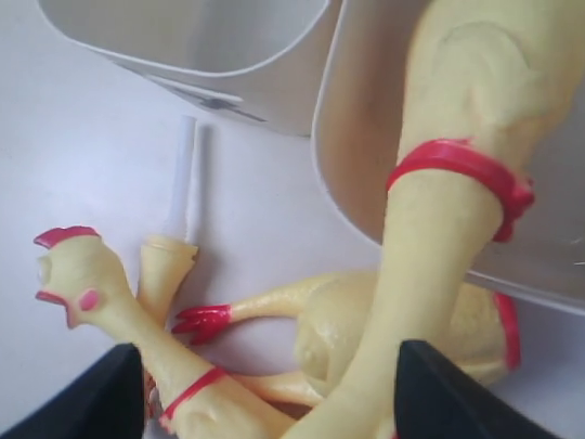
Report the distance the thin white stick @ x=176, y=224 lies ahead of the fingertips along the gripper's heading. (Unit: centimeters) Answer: The thin white stick @ x=176, y=224 is 28.7 cm ahead.
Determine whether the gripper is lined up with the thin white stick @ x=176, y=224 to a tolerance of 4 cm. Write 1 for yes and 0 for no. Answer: 0
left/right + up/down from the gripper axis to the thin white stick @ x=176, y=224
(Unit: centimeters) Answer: It's 7.0 cm left and 6.0 cm down in the gripper's frame.
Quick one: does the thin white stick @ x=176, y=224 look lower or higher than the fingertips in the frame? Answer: The thin white stick @ x=176, y=224 is higher in the frame.
